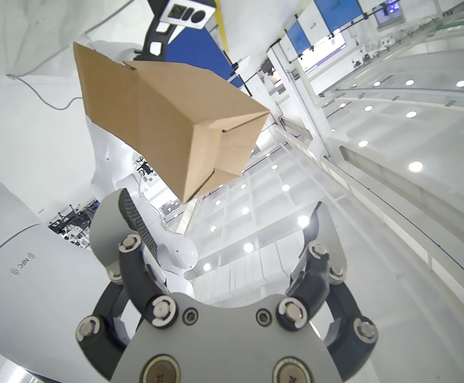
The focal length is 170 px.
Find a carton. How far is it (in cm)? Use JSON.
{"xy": [163, 123], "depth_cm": 12.5}
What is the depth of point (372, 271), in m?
3.55
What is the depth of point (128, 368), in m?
0.05
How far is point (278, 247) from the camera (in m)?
5.35
